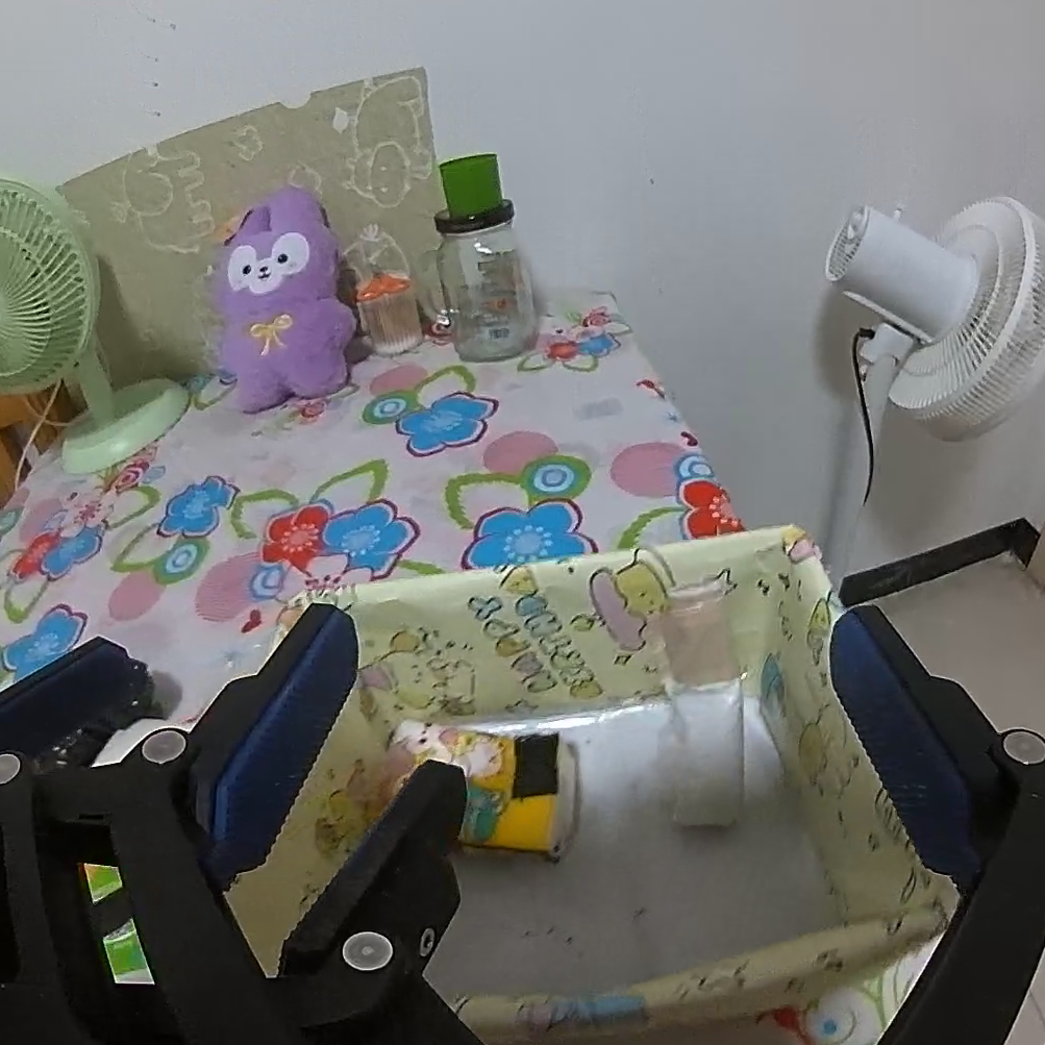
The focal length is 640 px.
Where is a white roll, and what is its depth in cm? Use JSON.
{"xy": [707, 750], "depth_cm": 20.6}
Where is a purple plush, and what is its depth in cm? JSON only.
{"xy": [280, 318], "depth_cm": 54.8}
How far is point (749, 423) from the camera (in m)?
0.863
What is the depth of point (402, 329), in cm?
63.3
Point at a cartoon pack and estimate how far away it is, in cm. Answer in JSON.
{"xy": [509, 797], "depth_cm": 21.0}
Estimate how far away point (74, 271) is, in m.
0.413
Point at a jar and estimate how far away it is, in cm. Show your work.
Location: (486, 297)
Edges: (435, 269), (517, 250)
Apparent span = sqrt((517 - 435)^2 + (269 - 250)^2) = 84 px
Real span: about 7.6 cm
Depth = focal length * real span / apparent span = 640 * 7.6 / 84 = 57.9 cm
